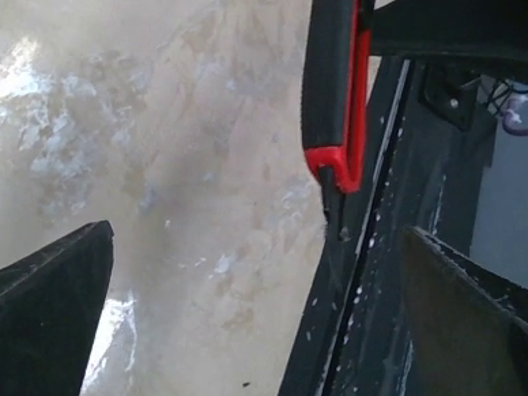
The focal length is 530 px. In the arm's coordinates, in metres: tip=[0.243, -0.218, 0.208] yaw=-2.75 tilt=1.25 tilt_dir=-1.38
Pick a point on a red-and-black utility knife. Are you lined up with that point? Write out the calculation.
Red-and-black utility knife: pixel (338, 40)
Where the gripper would land if it went straight down: (87, 289)
Offset right in the picture ≈ 0.029 m
Offset up in the picture ≈ 0.069 m
Picture right, in the arm's axes = (cos(yaw), sin(yaw)) = (cos(-2.75), sin(-2.75)) = (-0.924, -0.382)
Picture up, in the arm's axes = (-sin(yaw), cos(yaw)) = (0.382, -0.924)
Move = offset right · picture right + offset up · picture up = 0.029 · (-0.924, -0.382) + 0.069 · (0.382, -0.924) = (0.000, -0.075) m
Target = tip + move = (0.243, -0.218) + (0.000, -0.075) = (0.243, -0.293) m
Distance to move = √(0.000² + (-0.075)²) = 0.075 m
Lined up (within 0.02 m)? 0.075 ≥ 0.02, so no
